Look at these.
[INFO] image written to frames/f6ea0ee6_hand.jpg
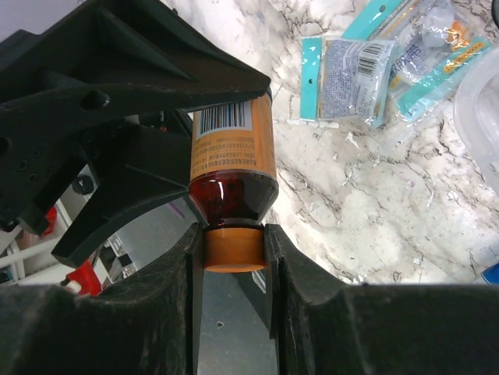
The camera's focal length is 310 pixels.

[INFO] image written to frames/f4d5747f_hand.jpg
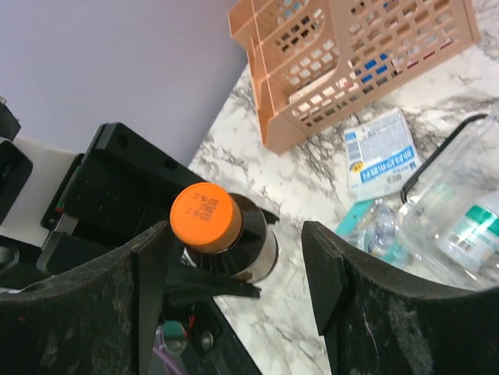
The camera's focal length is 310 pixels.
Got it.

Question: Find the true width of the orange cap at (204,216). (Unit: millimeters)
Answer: 32 millimeters.

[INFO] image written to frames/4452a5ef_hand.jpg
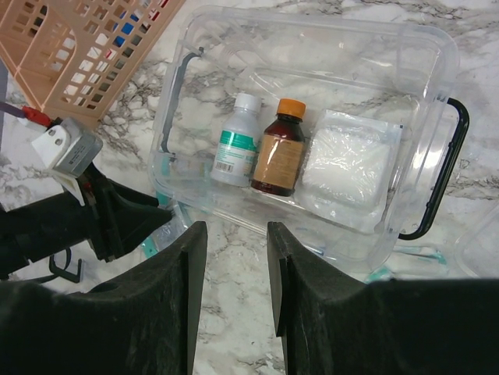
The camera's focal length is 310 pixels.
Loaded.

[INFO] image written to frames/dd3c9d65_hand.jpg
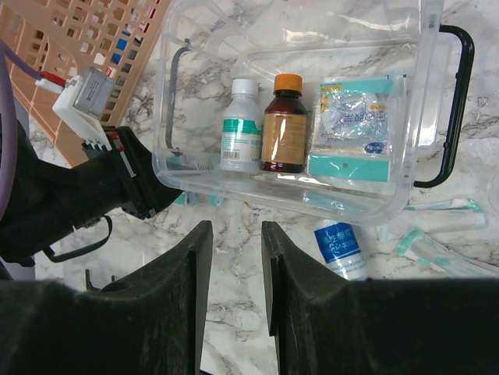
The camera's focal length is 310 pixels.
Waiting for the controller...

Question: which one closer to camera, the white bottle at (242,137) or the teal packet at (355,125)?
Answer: The teal packet.

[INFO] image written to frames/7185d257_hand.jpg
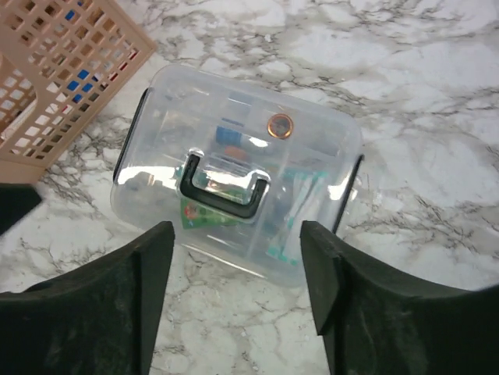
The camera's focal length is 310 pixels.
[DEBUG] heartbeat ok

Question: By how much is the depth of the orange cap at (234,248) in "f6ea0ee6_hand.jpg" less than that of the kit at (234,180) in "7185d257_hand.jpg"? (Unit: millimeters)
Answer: 169 millimeters.

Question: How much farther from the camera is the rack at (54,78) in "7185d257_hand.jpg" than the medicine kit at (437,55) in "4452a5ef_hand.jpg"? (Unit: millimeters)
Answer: 182 millimeters.

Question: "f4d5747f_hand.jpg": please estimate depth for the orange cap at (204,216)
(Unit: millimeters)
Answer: 125 millimeters.

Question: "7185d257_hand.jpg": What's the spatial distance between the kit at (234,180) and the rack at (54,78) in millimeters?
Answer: 269 millimeters.

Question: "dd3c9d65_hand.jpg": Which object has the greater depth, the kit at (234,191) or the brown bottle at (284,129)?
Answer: The brown bottle.

